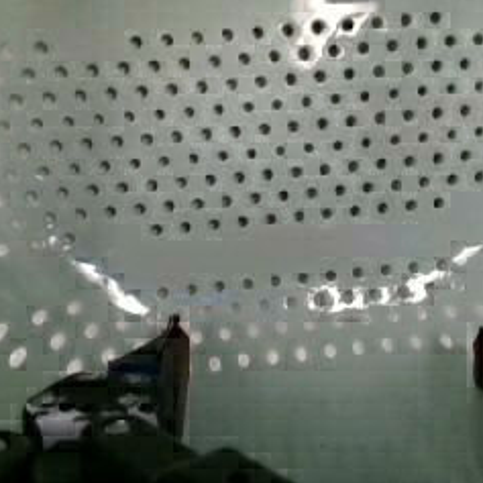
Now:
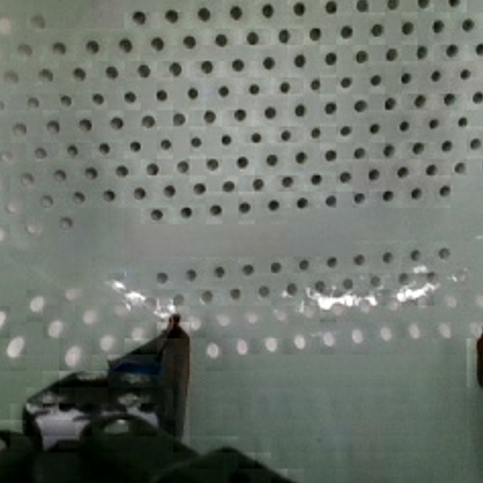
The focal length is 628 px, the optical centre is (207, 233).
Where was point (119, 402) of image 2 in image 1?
on the gripper
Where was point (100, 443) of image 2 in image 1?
on the gripper
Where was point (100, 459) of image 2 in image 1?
on the gripper
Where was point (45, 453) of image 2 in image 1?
on the gripper
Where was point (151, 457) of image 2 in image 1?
on the gripper
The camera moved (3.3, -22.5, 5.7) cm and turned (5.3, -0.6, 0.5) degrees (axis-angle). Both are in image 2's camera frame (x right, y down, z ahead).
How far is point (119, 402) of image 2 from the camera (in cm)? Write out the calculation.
Match in image 1: it moves with the camera, so can't triangulate
Estimated depth ≈ 11.5 cm
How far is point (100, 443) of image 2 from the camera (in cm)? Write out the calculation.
Match in image 1: it moves with the camera, so can't triangulate
Estimated depth ≈ 10.0 cm
